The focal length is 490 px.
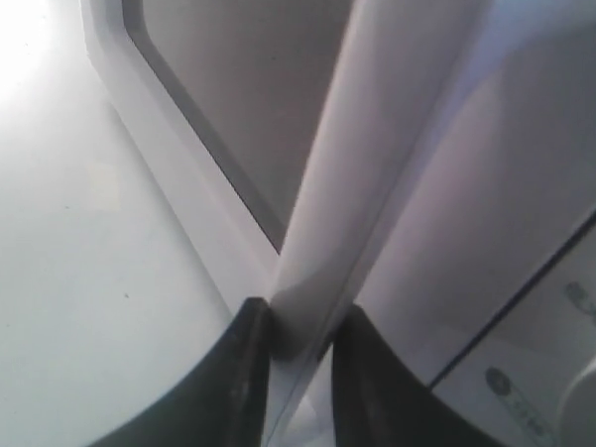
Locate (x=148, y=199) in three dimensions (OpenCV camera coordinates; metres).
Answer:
(-0.099, -0.016, 0.325)

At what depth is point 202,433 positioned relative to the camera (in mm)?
66

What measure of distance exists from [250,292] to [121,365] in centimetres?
9.1

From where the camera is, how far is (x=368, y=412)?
0.074 m

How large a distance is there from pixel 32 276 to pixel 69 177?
0.259 ft

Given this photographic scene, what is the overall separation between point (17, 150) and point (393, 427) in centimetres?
33.6

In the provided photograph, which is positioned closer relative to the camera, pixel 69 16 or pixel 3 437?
pixel 3 437

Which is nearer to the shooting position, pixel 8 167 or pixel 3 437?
pixel 3 437

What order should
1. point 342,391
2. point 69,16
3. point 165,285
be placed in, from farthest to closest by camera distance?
point 69,16, point 165,285, point 342,391

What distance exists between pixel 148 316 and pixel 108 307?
0.070 ft

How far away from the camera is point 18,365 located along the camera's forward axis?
0.779 feet

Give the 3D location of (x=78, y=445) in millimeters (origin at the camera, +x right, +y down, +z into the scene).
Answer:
(-97, 98, 221)

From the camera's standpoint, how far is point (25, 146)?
1.087 feet

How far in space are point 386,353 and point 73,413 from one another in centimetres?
19.2

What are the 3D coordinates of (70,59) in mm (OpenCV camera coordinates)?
(-189, -136, 407)

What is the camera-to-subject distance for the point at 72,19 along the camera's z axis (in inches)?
17.68

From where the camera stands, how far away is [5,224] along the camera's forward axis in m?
0.287

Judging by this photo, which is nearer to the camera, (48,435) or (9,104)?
(48,435)

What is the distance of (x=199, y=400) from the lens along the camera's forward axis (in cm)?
7.5

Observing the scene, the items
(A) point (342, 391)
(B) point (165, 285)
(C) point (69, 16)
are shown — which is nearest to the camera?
(A) point (342, 391)

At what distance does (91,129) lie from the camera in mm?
358

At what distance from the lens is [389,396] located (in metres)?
0.078

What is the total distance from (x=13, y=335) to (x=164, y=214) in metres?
0.109
